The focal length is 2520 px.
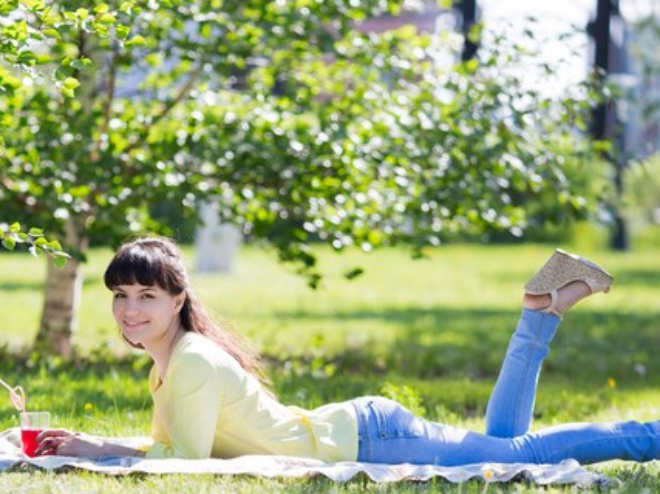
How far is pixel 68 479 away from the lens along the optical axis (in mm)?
6911

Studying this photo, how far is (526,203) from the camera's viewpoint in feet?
48.7

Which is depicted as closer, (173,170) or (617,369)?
(173,170)

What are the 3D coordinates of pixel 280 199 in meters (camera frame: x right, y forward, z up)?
(-0.24, 12.26, 0.23)

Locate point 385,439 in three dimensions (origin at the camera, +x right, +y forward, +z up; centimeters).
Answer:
(16, 739, -56)

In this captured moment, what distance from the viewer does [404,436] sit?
7386 mm

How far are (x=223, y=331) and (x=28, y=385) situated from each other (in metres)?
3.33

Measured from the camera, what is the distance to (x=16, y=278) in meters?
24.1

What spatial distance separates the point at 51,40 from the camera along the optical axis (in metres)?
11.0

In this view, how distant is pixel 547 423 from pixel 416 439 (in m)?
2.89

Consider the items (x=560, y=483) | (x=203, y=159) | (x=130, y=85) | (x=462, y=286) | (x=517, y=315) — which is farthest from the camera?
(x=462, y=286)

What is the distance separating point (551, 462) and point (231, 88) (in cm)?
592

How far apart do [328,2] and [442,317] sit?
8024mm

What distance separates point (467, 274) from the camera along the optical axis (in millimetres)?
28387

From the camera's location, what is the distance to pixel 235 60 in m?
11.9

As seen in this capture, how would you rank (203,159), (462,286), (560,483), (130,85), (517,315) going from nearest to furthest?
(560,483) → (203,159) → (130,85) → (517,315) → (462,286)

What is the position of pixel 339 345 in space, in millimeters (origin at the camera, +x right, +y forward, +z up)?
(57, 15494, -604)

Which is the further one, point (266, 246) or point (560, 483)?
point (266, 246)

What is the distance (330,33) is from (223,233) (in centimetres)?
1387

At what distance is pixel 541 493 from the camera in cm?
654

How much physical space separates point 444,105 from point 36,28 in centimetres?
446

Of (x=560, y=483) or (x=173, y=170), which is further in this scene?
(x=173, y=170)

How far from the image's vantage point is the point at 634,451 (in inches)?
290
